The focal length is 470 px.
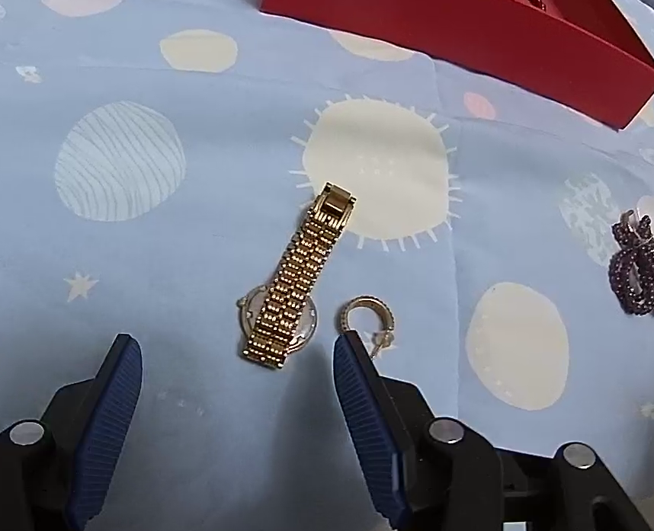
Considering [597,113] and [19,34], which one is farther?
[597,113]

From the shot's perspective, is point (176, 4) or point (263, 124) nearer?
point (263, 124)

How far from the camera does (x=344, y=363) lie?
0.391ft

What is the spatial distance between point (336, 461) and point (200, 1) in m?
0.21

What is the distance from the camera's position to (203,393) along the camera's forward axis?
0.409 ft

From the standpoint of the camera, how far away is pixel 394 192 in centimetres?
17.6

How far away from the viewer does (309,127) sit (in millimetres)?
171

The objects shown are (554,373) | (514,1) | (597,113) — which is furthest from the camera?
(597,113)

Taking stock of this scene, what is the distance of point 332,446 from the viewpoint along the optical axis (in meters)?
0.13

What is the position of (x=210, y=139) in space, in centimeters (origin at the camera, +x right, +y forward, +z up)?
(-4.2, 16.3, 4.6)

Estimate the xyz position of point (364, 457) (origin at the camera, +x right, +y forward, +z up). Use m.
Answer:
(0.010, 0.099, -0.043)

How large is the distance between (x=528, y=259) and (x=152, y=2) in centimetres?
21.2

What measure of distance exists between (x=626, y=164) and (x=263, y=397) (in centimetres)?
23.4

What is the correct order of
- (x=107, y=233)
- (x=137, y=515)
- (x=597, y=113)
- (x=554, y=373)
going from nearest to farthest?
(x=137, y=515)
(x=107, y=233)
(x=554, y=373)
(x=597, y=113)

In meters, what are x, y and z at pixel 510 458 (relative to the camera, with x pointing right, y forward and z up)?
(0.038, 0.085, -0.039)

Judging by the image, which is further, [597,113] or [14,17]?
[597,113]

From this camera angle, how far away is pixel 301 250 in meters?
0.15

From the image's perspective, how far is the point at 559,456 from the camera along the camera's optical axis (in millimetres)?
77

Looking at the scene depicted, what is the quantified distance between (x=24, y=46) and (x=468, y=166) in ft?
0.67

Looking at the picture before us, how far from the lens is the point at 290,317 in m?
0.14

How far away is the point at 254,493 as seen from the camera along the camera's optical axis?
0.12 meters

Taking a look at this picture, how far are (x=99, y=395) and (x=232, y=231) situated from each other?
0.250 ft

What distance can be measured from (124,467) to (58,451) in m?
0.05
